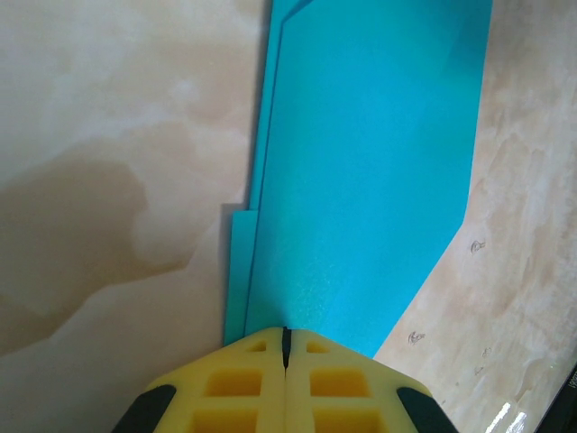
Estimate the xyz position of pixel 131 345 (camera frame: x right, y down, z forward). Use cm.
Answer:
(-3.0, 2.5, 7.1)

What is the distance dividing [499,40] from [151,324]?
160mm

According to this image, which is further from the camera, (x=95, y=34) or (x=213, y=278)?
(x=213, y=278)

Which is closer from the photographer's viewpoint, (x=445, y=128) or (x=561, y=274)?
(x=445, y=128)

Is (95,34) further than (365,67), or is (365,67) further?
(365,67)

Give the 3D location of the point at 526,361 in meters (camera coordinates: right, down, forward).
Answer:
(0.168, 0.097, 0.241)

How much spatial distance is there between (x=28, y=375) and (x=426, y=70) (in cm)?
12.8

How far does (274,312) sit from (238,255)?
0.067ft

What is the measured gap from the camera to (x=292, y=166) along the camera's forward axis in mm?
87

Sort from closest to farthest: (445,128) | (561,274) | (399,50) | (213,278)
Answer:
(213,278) < (399,50) < (445,128) < (561,274)

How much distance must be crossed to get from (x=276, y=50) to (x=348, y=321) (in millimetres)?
80

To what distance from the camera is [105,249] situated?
0.212 ft

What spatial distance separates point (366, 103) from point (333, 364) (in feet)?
0.23

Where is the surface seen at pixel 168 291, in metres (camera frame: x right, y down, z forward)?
(-0.024, 0.015, 0.074)

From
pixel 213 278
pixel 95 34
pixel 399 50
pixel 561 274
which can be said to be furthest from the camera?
pixel 561 274

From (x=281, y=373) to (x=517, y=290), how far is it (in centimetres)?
19.2

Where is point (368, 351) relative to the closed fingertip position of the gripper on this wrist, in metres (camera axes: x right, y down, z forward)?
(0.029, 0.011, 0.027)

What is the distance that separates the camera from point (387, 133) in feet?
0.35

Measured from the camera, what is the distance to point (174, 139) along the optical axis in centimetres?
6.9

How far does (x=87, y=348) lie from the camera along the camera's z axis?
2.59 inches

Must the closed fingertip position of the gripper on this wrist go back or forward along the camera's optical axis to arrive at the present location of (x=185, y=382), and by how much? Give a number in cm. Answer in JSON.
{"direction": "back", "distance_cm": 2.8}

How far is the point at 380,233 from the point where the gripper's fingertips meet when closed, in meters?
0.05

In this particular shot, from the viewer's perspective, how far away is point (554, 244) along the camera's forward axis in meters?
0.23

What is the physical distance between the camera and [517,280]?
20.1cm

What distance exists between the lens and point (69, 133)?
0.190 ft

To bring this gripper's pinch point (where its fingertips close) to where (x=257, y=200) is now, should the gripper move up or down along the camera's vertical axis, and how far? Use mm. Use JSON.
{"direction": "up", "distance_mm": 39}

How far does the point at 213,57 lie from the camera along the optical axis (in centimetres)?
7.0
